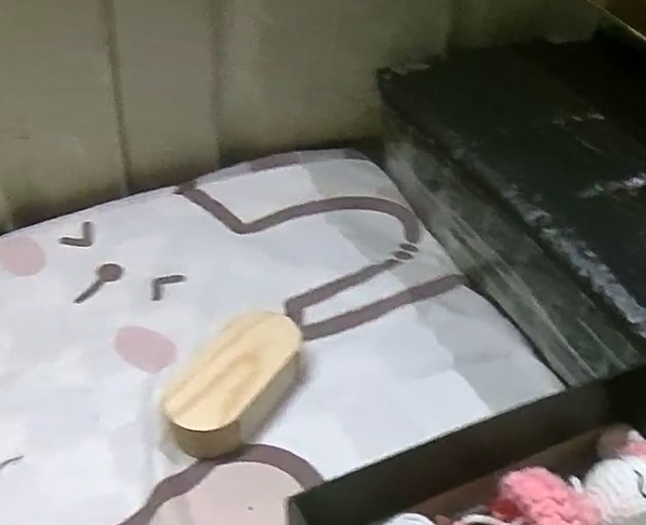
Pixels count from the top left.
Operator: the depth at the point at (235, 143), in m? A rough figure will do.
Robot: 0.53 meters
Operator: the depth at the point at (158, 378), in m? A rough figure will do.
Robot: 0.38 meters
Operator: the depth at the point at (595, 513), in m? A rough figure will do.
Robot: 0.27 meters
